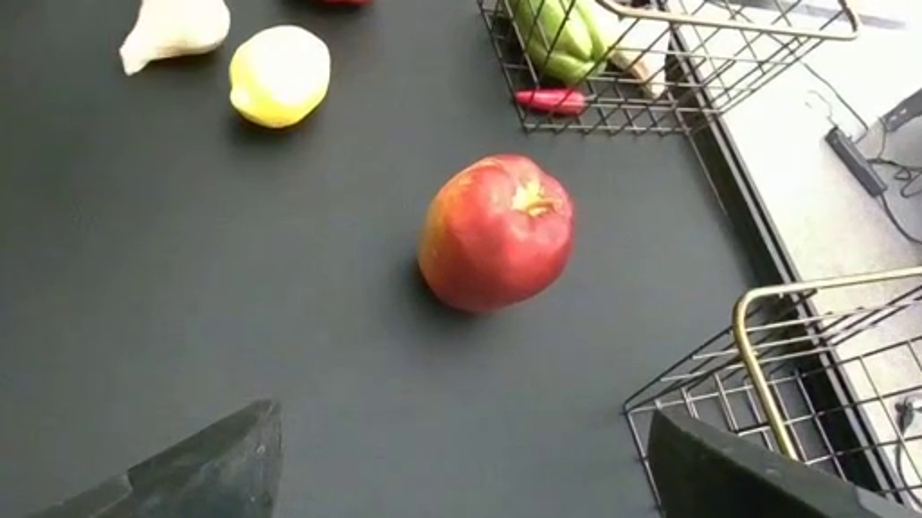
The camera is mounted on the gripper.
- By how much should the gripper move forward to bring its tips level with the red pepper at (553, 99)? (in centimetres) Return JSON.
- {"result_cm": 36.4}
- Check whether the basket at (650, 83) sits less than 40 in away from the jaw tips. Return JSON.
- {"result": true}
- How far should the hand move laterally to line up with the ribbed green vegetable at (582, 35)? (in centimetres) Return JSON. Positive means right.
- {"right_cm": 10.2}
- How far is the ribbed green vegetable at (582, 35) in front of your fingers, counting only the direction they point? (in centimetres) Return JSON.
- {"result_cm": 35.8}
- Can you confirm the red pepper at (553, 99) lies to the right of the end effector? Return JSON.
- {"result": true}
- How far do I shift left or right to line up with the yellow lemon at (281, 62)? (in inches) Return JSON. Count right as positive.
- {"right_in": -3.4}
